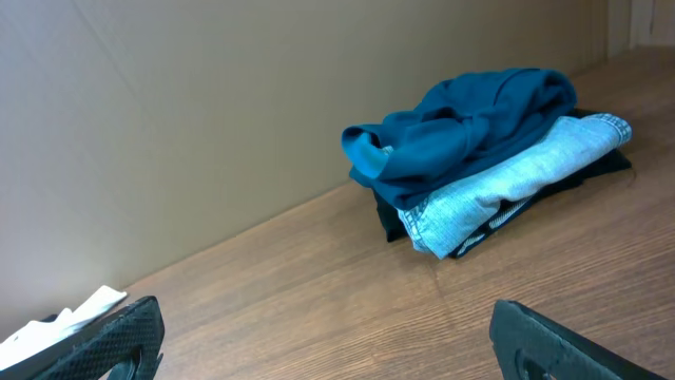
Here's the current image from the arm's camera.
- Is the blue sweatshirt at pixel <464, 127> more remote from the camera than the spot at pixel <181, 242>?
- no
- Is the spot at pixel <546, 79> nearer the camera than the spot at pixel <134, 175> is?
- yes
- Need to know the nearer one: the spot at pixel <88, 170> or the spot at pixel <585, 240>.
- The closer one is the spot at pixel <585, 240>.
